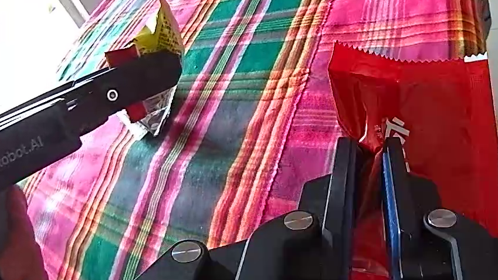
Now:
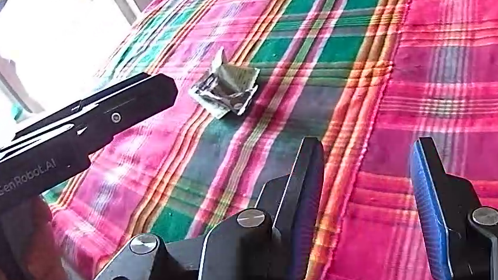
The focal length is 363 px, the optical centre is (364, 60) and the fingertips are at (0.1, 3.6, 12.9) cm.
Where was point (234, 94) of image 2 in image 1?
[153, 112]
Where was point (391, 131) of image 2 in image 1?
[304, 149]
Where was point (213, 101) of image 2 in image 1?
[136, 120]
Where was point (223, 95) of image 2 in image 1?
[145, 114]
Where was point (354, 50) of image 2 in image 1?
[272, 58]
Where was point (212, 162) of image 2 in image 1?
[134, 187]
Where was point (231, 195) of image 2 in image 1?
[150, 222]
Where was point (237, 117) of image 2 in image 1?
[156, 138]
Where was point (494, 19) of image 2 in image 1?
[423, 13]
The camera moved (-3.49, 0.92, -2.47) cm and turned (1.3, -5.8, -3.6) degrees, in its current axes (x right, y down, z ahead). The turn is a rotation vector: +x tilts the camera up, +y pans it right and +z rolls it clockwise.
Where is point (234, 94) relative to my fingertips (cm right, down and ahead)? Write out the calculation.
Same point in image 1: (153, 112)
Lens distortion: too large to triangulate
Depth by eye ≈ 28.2 cm
Right of the camera ≈ -10.6 cm
Down from the camera ≈ 2.8 cm
From the fingertips = (right, down, depth) - fingertips = (-10.6, 2.8, 28.2) - (0.1, 3.6, 12.9) = (-10.7, -0.8, 15.3) cm
Would the fingertips close on that exact spot? no
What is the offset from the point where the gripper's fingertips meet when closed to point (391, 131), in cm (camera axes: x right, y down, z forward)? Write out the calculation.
Same point in image 1: (304, 149)
Lens distortion: small
Without the rotation = (304, 149) rotated by (-1.3, 5.8, 3.6) degrees = (335, 154)
Shift in x = 335 - 391 = -56 px
Pixels from centre = 335 - 364 = -29 px
Depth = (focal length * move right - pixels from centre * move ahead) / shift = (363 * (-3.49) - (-29) * (-2.47)) / (-56) = (-1266.87 - 71.63) / (-56) = -1338.5 / (-56) = 23.9 cm
Right of the camera = (x - centre x) * depth / focal length = (391 - 364) * 23.9 / 363 = 1.8 cm
Down from the camera = (y - centre y) * depth / focal length = (131 - 60) * 23.9 / 363 = 4.7 cm
From the fingertips = (right, down, depth) - fingertips = (1.8, 4.7, 23.9) - (0.1, 3.6, 12.9) = (1.7, 1.1, 11.0) cm
Would the fingertips close on that exact spot? no
